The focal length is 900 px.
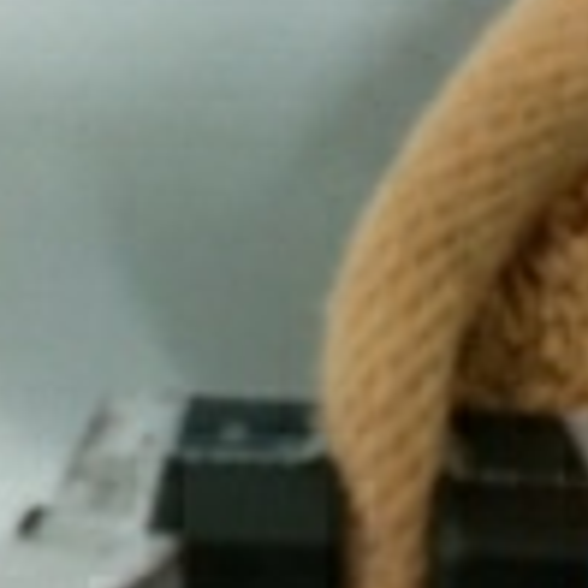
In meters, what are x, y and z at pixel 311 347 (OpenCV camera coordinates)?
(0.002, 0.005, 0.089)

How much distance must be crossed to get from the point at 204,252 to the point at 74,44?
0.022 meters

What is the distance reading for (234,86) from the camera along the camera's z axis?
8.3cm

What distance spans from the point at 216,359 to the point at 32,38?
3.4 centimetres

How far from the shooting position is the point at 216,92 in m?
0.083

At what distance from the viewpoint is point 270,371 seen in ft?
0.294

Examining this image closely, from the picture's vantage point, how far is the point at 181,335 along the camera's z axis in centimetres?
9.1

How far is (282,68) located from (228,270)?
20 mm

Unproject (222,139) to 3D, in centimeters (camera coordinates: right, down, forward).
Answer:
(-0.7, -1.4, 8.4)

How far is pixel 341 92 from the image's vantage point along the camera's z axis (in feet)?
0.274

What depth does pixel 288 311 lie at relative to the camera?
0.291 ft

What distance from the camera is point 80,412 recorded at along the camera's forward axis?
95 mm

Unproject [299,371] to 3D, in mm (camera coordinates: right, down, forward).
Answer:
(1, 8, 89)

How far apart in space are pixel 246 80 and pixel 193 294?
0.021m

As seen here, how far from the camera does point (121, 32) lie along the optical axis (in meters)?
0.083

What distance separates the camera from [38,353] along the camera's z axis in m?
0.094

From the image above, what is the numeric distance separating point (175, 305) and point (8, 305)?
1.7 cm
